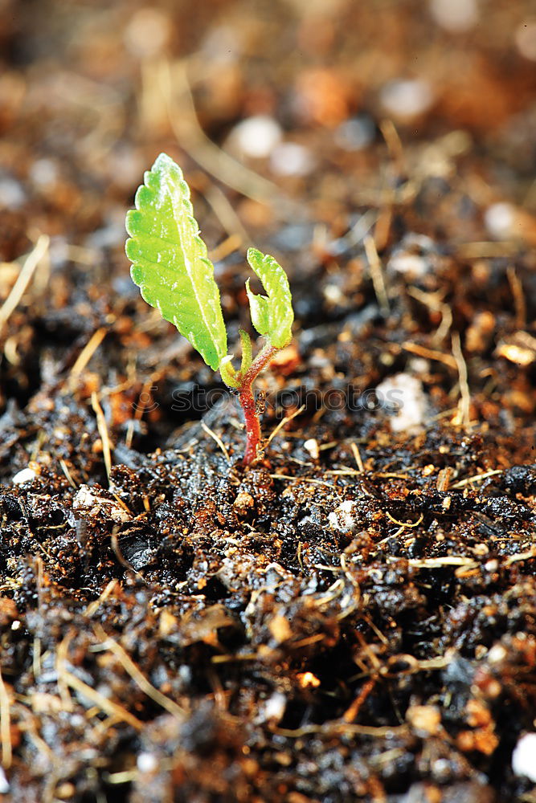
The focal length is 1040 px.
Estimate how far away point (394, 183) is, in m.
0.14
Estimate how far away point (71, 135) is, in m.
0.15
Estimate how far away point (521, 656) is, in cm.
8.9
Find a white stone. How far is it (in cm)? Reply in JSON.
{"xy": [404, 402], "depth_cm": 11.7}
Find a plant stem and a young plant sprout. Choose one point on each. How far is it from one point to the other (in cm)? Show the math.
Plant stem: at (250, 402), depth ≈ 10.2 cm
Young plant sprout: at (198, 291), depth ≈ 9.9 cm
Gap across the image ≈ 1.2 cm
Depth gap = 10.2 - 9.9 = 0.3 cm
Distance = √(gap across the image² + depth gap²) = √(1.2² + 0.3²) = 1.2 cm
